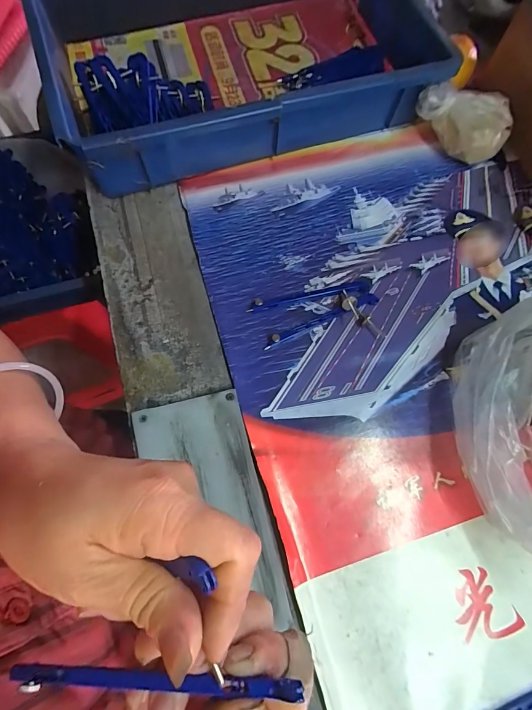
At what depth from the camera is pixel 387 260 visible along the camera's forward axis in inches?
15.18

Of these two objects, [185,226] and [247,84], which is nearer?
[185,226]

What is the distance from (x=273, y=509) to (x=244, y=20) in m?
0.630

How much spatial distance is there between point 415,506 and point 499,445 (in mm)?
85

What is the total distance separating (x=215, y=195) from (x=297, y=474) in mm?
311

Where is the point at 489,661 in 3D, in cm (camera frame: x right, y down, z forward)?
(17.1, 23.4, 27.2)

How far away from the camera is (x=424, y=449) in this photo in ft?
1.055

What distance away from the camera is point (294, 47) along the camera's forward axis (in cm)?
48.0

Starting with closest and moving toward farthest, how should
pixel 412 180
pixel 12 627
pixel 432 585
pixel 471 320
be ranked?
pixel 12 627
pixel 432 585
pixel 471 320
pixel 412 180

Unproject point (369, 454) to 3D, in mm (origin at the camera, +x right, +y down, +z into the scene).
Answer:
(93, 89, 317)

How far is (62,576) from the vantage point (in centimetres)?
13.2

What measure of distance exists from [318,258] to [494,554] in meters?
0.315

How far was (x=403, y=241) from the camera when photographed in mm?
394

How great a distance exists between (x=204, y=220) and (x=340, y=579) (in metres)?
0.369

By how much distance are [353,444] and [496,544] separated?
142mm

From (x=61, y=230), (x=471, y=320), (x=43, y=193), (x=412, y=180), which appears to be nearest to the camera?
(x=471, y=320)

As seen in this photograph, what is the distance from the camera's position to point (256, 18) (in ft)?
1.613

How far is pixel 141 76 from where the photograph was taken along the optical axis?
1.256ft

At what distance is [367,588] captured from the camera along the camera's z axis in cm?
28.3

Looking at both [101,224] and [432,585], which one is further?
[101,224]

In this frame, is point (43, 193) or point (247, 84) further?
point (43, 193)

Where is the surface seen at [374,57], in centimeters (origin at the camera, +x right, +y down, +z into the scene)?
(13.3, -36.7, 43.7)

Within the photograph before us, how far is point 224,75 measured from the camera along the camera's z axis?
462 millimetres
